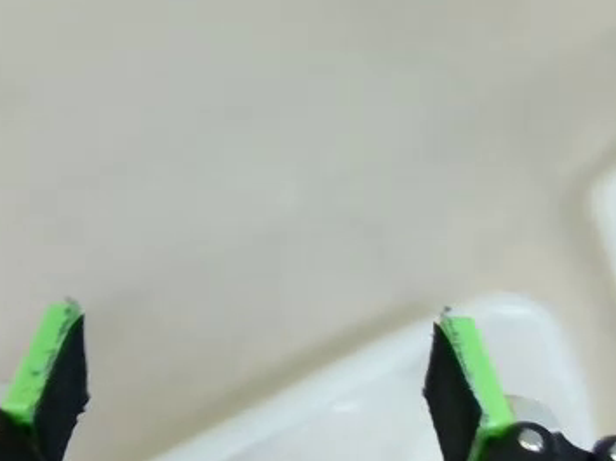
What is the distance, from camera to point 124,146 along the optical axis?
0.36 meters

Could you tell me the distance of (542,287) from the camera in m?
0.43

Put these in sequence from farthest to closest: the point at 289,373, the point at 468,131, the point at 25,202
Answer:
the point at 468,131 → the point at 289,373 → the point at 25,202

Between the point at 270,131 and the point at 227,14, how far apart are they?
8.0 cm

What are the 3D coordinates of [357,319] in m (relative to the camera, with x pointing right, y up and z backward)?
(0.031, -0.055, -0.390)

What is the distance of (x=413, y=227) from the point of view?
40.3cm

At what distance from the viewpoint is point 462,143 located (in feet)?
1.36

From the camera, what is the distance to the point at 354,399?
1.268 ft

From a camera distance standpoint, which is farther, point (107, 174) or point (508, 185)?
point (508, 185)

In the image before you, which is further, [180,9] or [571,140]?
[571,140]

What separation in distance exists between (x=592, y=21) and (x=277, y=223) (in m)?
0.30

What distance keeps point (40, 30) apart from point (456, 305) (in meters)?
0.32

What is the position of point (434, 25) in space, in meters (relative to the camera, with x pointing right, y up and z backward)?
(0.090, 0.139, -0.415)

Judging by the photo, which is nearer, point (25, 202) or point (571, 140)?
point (25, 202)

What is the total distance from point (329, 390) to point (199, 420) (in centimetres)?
8.1

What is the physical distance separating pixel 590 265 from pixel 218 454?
0.962 feet

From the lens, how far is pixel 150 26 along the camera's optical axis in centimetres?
36.7

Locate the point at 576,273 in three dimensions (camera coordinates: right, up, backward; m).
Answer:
(0.198, -0.035, -0.436)

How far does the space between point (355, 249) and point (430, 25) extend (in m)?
0.16

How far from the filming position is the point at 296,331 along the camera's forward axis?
37.9 centimetres

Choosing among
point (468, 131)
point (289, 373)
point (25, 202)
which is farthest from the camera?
point (468, 131)

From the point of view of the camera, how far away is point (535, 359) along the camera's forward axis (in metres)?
0.42

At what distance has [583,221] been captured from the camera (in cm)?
43.9
